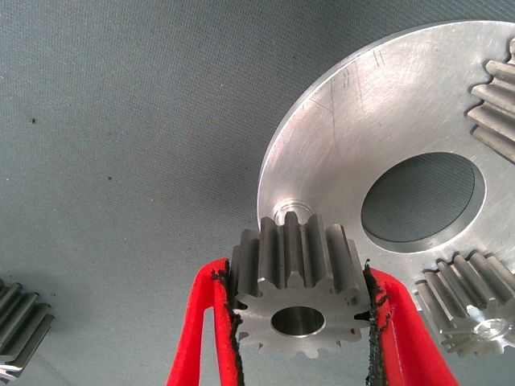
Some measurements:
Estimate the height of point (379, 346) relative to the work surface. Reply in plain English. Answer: Its height is 7.4 cm.
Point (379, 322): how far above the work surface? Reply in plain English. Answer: Its height is 7.0 cm.
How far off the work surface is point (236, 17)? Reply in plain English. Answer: Its height is 0.0 cm.
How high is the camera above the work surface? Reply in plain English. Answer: The camera is at 11.7 cm.
